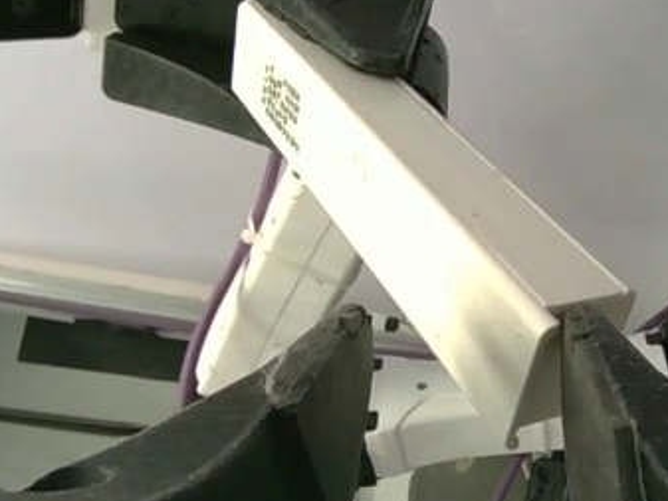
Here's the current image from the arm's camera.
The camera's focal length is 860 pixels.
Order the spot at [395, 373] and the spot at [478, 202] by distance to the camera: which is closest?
spot at [478, 202]
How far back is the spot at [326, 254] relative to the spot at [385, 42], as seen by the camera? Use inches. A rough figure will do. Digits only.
9
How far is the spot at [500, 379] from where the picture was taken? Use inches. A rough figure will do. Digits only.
6
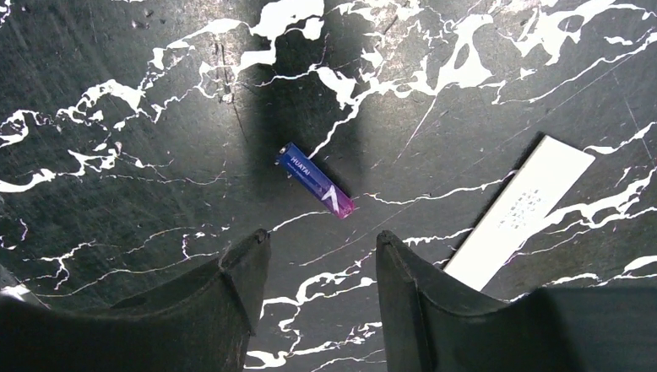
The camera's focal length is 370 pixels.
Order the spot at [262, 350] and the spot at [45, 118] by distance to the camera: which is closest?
spot at [45, 118]
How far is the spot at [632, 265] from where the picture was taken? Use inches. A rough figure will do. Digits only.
8
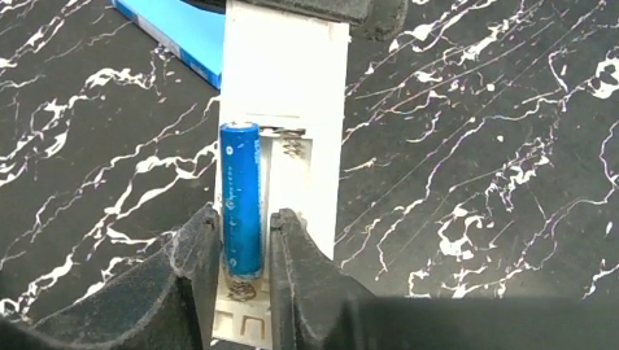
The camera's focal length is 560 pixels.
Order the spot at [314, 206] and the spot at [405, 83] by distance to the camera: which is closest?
spot at [314, 206]
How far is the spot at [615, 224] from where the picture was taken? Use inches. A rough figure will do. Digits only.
17
